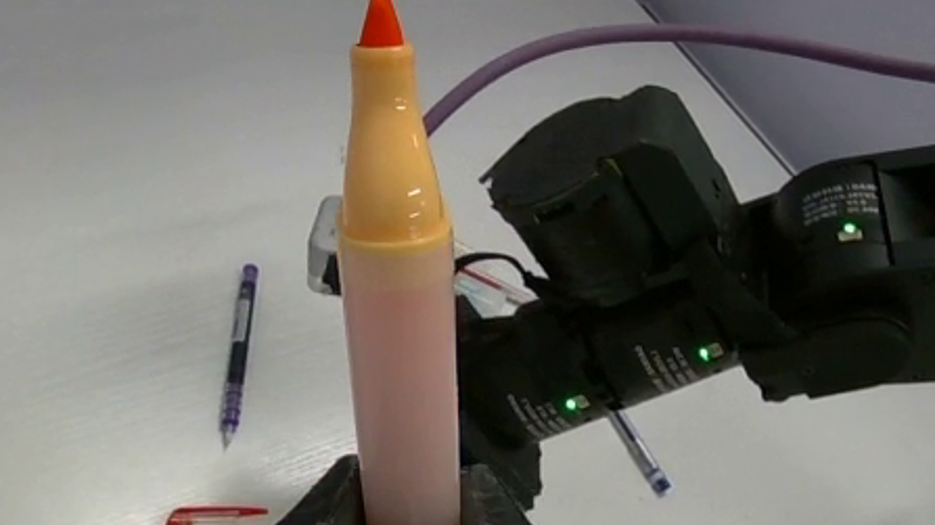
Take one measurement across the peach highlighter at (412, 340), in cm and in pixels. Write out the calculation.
Actual span ≈ 1.4 cm
Opposite edges: (348, 342), (455, 339)
Span in the image = sqrt((455 - 348)^2 + (342 - 339)^2) = 107 px
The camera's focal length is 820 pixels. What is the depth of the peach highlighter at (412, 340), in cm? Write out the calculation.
Depth = focal length * actual span / span in the image = 820 * 1.4 / 107 = 10.7 cm
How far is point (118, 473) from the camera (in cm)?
40.3
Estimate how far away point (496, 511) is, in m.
0.113
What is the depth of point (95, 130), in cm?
50.9
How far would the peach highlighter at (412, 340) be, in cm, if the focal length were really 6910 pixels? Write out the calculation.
Depth = focal length * actual span / span in the image = 6910 * 1.4 / 107 = 90.4 cm
